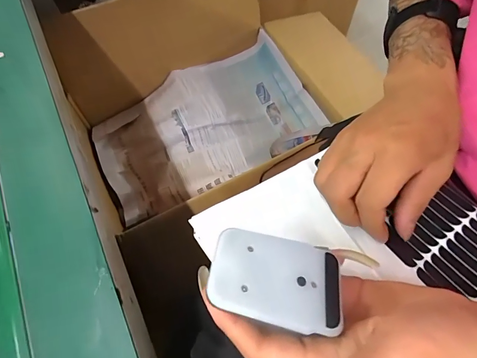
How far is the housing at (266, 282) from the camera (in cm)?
17.3
